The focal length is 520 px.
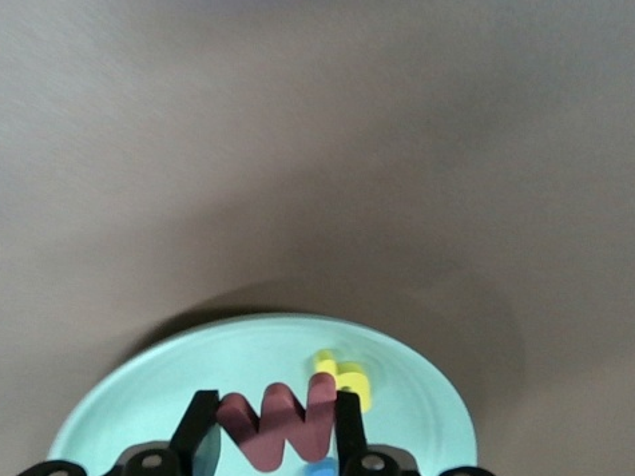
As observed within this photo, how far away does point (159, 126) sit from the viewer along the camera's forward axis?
19.5 cm

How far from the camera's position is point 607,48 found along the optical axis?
0.211m

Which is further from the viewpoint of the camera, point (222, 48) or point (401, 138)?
point (401, 138)

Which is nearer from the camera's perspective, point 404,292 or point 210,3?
point 210,3

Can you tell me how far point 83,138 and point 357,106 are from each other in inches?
4.14

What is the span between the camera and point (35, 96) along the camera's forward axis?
184mm

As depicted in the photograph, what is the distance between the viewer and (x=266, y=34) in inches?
7.44

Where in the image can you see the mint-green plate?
[143,376]

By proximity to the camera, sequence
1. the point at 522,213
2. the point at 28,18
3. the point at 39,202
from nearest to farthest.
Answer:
the point at 28,18 < the point at 39,202 < the point at 522,213

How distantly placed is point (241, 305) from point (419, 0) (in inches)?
5.61

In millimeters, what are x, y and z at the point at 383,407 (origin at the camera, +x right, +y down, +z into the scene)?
(32, 84, 257)

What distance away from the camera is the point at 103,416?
0.741 ft

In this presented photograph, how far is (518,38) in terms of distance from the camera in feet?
0.669

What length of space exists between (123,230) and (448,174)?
0.449ft

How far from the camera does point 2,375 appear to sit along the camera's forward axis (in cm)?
22.3

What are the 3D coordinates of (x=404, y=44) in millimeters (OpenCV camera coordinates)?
(33, -74, 198)

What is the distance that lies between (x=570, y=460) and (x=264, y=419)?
0.774 feet

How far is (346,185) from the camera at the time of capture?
0.216 metres
